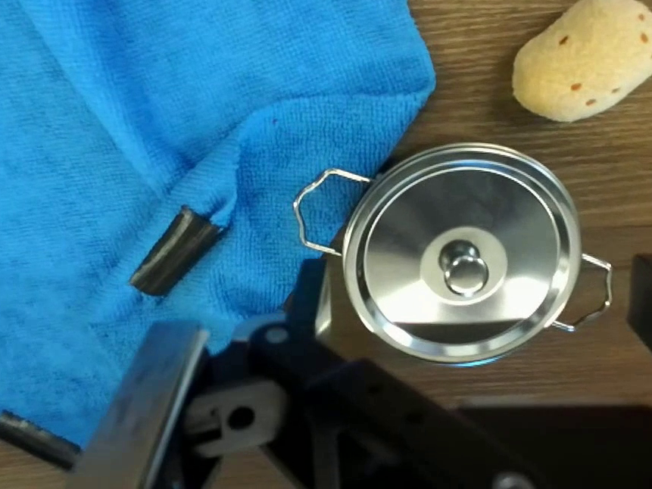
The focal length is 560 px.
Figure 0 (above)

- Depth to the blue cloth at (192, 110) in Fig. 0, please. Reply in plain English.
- Maybe 23.3 cm.
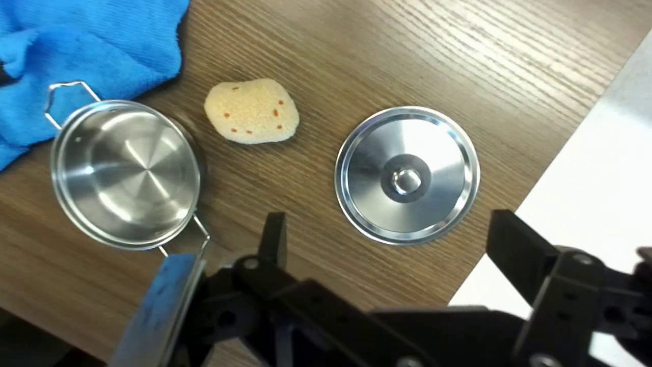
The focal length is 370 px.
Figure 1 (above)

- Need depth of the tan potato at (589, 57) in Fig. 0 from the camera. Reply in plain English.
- I'd estimate 20.2 cm.
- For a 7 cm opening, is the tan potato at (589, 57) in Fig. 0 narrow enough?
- Yes
